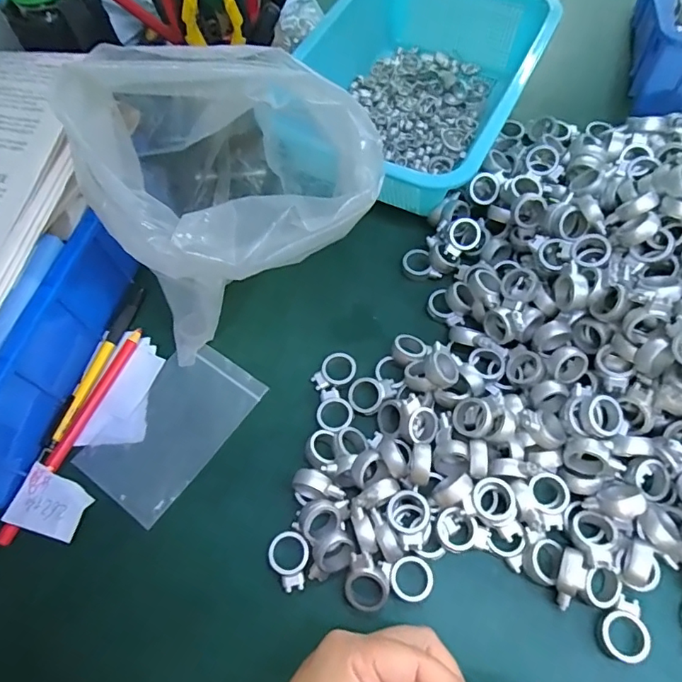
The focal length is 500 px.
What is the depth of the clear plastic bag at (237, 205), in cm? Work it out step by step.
Edge pixels: (59, 69), (212, 339)
True size ≈ 20.3 cm
Apparent size = sqrt((212 - 59)^2 + (339 - 69)^2) = 310 px
Distance from the camera = focal length * true size / apparent size = 500 * 20.3 / 310 = 32.7 cm
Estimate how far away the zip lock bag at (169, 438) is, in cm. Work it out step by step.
Edge pixels: (230, 360), (108, 496)
True size ≈ 13.4 cm
Apparent size = sqrt((230 - 108)^2 + (496 - 360)^2) = 183 px
Distance from the camera = focal length * true size / apparent size = 500 * 13.4 / 183 = 36.6 cm
